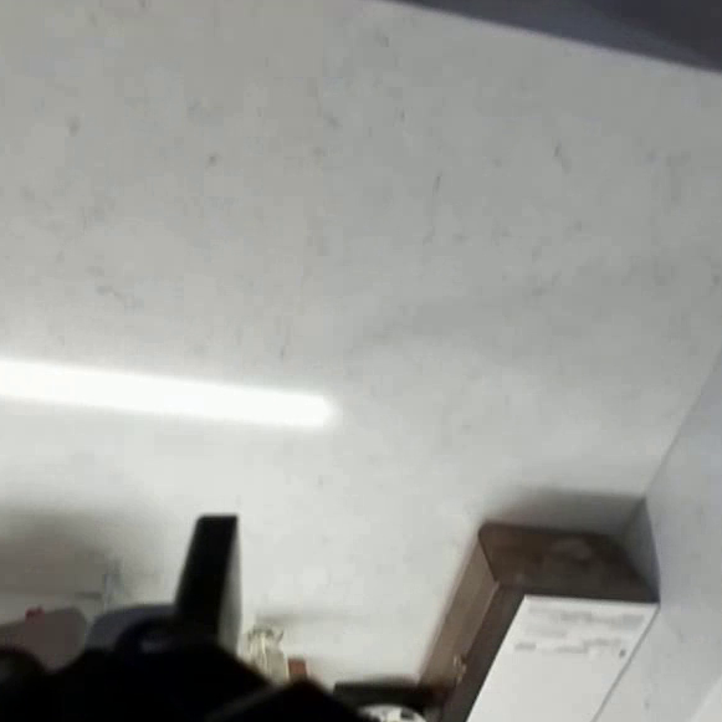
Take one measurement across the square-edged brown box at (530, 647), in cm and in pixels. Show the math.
Actual span ~ 14.3 cm
Edges: (446, 615), (616, 680)
Span in the image = sqrt((616 - 446)**2 + (680 - 615)**2) = 182 px
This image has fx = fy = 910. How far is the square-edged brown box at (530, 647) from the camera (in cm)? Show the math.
Depth = focal length * actual span / span in the image = 910 * 14.3 / 182 = 71.5 cm
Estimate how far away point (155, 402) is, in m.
0.61
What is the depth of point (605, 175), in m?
0.55
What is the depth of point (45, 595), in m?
0.69
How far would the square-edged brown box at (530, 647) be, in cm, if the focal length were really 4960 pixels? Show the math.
Depth = focal length * actual span / span in the image = 4960 * 14.3 / 182 = 389.7 cm
